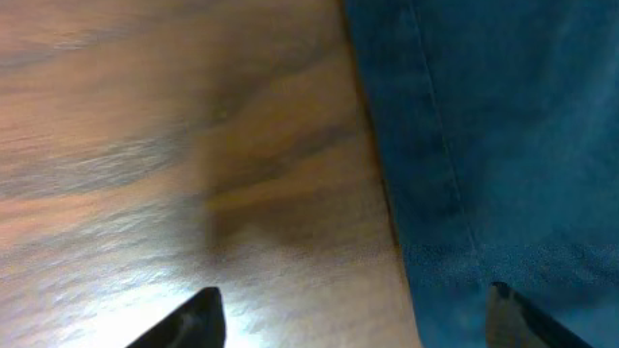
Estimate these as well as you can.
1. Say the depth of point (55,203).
12.9 centimeters
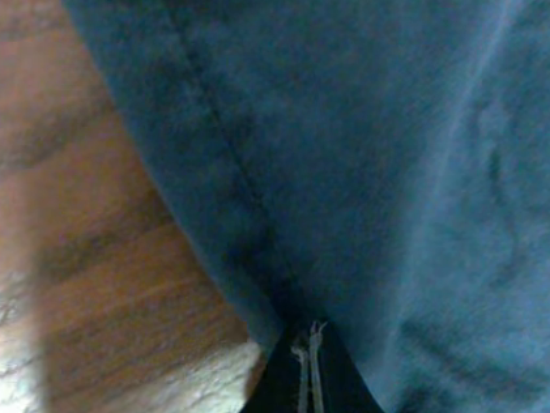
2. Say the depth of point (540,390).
11.9 centimeters
